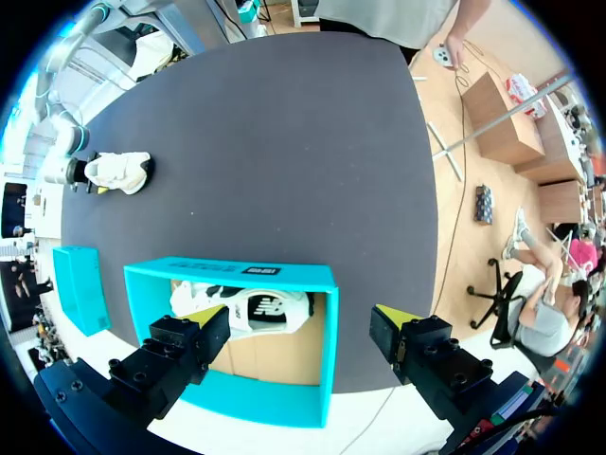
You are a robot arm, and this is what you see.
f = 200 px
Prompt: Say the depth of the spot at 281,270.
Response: Roughly 31.7 centimeters

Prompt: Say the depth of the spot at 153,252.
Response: Roughly 40.0 centimeters

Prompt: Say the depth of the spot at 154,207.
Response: Roughly 39.8 centimeters

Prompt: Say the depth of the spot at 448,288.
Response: Roughly 105.2 centimeters

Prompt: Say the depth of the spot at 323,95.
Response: Roughly 36.4 centimeters

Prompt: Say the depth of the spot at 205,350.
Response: Roughly 7.4 centimeters

